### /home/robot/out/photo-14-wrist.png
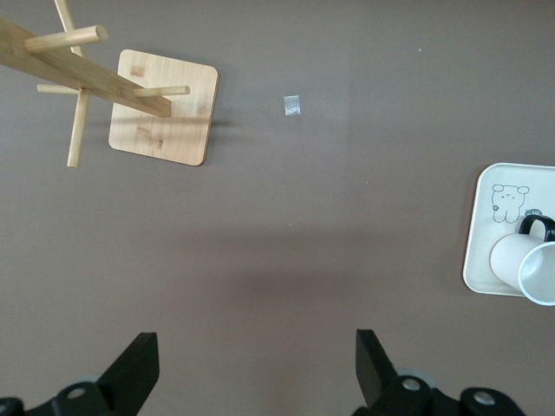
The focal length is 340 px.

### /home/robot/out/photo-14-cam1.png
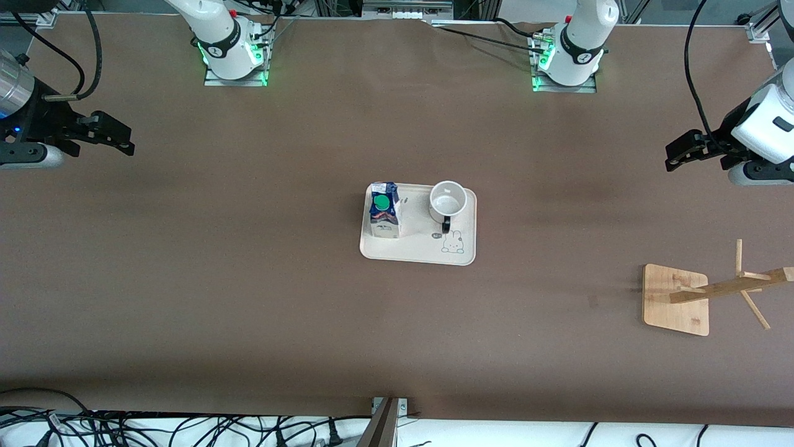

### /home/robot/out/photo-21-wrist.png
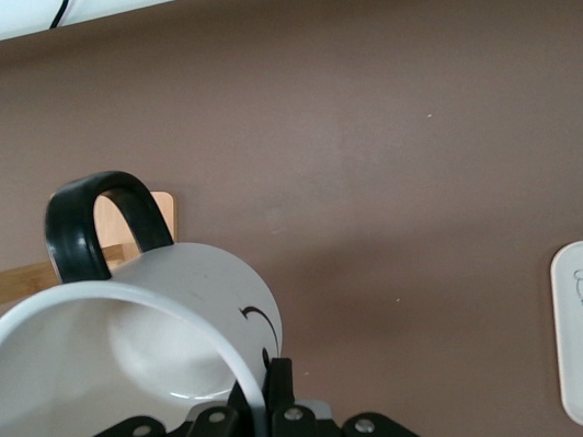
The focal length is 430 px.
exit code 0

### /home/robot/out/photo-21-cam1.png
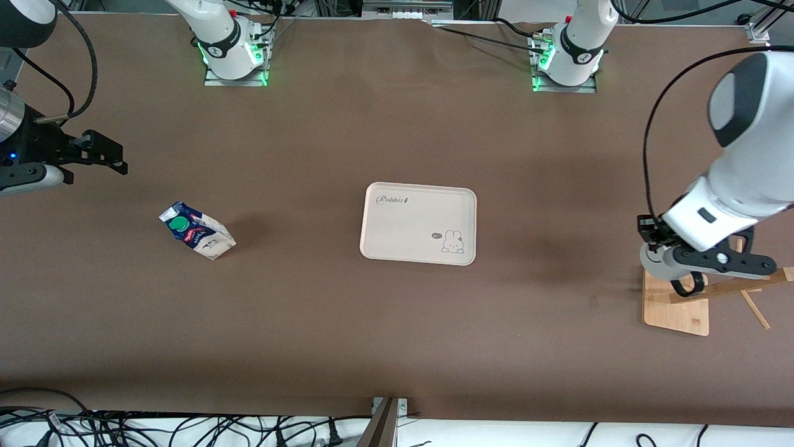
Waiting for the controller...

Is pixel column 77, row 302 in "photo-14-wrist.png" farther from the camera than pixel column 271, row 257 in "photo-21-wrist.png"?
Yes.

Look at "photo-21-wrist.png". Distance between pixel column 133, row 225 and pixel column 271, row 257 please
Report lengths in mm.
364

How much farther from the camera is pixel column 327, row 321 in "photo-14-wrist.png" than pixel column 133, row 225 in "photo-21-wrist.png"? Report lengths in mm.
432

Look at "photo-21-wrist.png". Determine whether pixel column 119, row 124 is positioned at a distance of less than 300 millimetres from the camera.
No.

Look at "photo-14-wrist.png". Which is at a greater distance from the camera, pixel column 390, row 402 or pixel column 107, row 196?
pixel column 107, row 196

